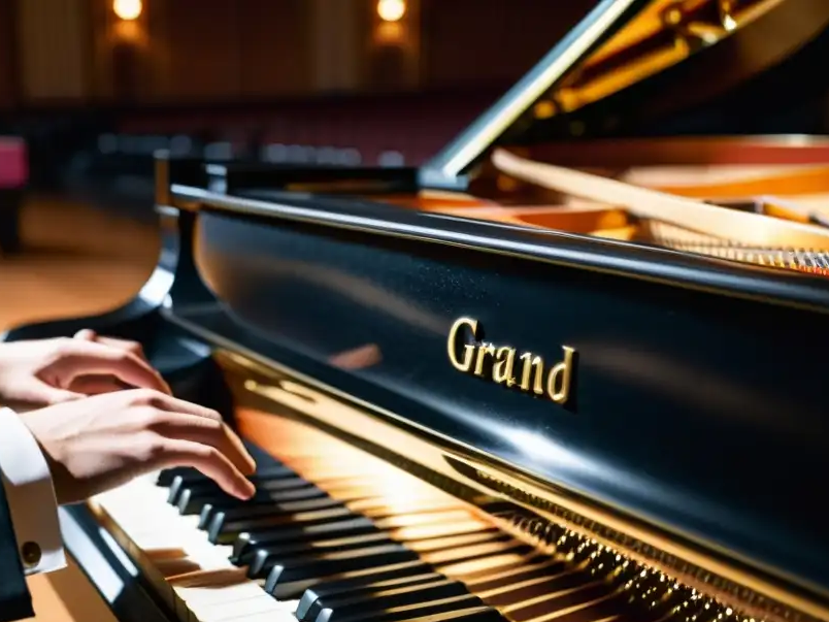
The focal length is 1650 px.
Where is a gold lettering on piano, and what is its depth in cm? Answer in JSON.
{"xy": [508, 362], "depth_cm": 91.3}
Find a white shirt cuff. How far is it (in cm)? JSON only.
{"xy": [25, 490], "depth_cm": 81.4}
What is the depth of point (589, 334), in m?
0.86
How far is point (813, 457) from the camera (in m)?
0.74
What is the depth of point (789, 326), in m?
0.76
